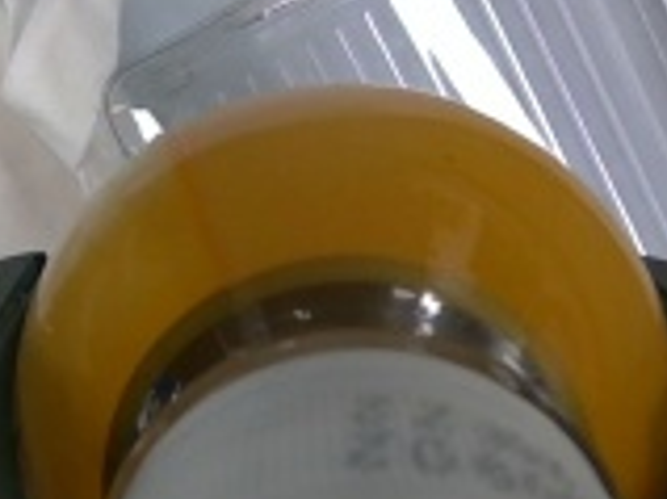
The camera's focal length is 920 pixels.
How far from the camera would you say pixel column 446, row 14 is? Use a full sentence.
Pixel column 446, row 14 sits 28.5cm from the camera.
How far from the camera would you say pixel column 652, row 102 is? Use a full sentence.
Pixel column 652, row 102 sits 29.2cm from the camera.
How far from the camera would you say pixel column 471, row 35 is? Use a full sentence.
Pixel column 471, row 35 sits 28.6cm from the camera.
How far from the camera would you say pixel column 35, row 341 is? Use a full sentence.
Pixel column 35, row 341 sits 8.3cm from the camera.
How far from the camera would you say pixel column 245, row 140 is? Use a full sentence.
Pixel column 245, row 140 sits 8.1cm from the camera.
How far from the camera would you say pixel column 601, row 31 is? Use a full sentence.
Pixel column 601, row 31 sits 28.8cm from the camera.
